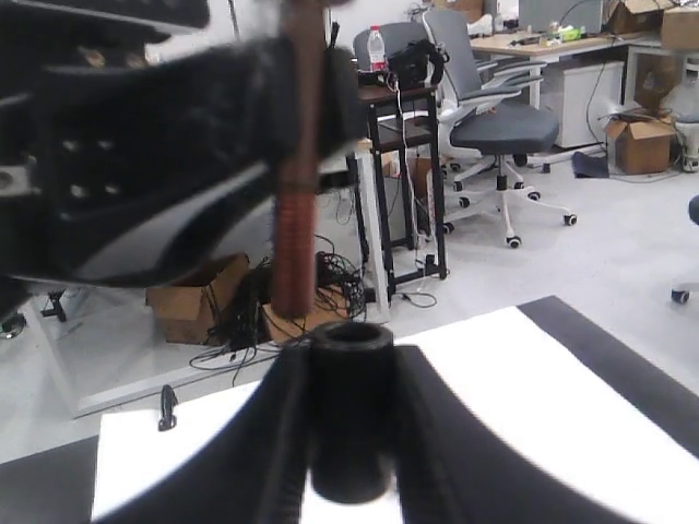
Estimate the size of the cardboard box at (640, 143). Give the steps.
True size ~ 34.6 cm
Opposite edges: (639, 115), (643, 172)
Size in the image = sqrt((643 - 639)**2 + (172 - 115)**2) = 57 px
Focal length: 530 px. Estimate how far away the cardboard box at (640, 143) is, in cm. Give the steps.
Depth = focal length * true size / size in the image = 530 * 34.6 / 57 = 321.7 cm
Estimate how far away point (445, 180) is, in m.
3.28
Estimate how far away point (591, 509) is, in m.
0.06
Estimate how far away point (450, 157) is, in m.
2.68
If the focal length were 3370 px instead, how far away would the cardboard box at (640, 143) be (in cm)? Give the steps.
Depth = focal length * true size / size in the image = 3370 * 34.6 / 57 = 2045.6 cm
